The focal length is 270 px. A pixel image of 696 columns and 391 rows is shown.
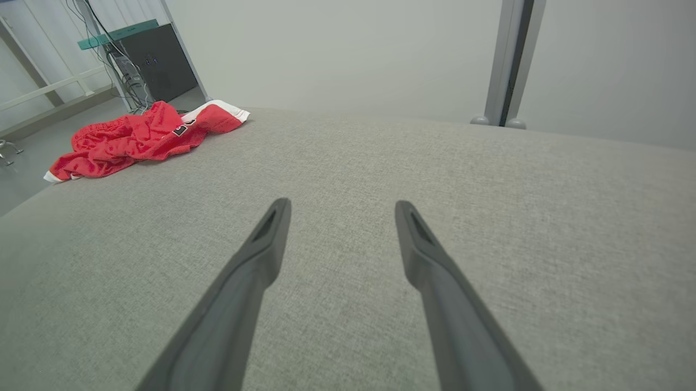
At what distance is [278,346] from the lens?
0.15 metres

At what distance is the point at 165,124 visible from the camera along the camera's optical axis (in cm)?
43.8

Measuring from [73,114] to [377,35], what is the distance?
3.01 m

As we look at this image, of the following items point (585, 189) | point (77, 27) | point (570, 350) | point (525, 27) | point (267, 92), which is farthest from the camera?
point (77, 27)

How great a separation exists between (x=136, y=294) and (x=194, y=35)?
0.95 m

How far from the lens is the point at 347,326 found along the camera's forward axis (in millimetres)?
154

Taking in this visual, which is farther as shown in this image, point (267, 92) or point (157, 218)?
point (267, 92)

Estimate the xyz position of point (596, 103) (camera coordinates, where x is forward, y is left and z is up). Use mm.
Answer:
(465, -457, 162)

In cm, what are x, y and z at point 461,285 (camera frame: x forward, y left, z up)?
(7.1, -3.1, -2.5)

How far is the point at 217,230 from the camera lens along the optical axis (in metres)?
0.23

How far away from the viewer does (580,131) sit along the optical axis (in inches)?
19.90

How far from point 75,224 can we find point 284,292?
288 mm

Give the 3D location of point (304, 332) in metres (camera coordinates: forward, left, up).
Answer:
(0.156, 0.025, -0.083)

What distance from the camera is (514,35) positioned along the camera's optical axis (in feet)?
1.54

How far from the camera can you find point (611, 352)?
0.12m

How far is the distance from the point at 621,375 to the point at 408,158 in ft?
0.70

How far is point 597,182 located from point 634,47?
37.9 centimetres

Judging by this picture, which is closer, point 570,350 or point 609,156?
point 570,350

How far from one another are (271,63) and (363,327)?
81.0 centimetres

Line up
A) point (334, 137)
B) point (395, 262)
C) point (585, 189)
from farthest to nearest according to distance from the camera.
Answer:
point (334, 137) > point (585, 189) > point (395, 262)

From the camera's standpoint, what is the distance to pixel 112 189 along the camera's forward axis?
0.33 metres

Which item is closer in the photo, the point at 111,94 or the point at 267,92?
the point at 267,92

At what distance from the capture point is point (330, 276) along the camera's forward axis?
18.0 cm
